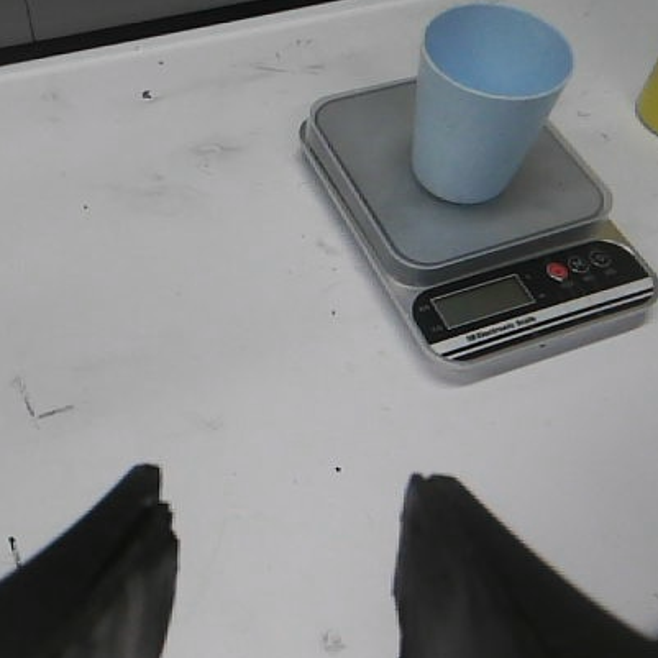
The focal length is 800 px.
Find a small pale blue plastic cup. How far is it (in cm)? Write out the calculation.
Location: (493, 64)
Edge pixels: (419, 71), (538, 133)
Size in pixels = √((538 - 419)² + (133 - 71)²) = 134 px
Actual size ≈ 6.8 cm
Distance from the camera = focal length · actual size / size in pixels = 800 · 6.8 / 134 = 40.6 cm
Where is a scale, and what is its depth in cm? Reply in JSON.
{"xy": [504, 283], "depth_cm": 44.0}
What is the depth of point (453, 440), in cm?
40.6
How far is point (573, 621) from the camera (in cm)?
8.0
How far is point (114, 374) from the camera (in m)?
0.41
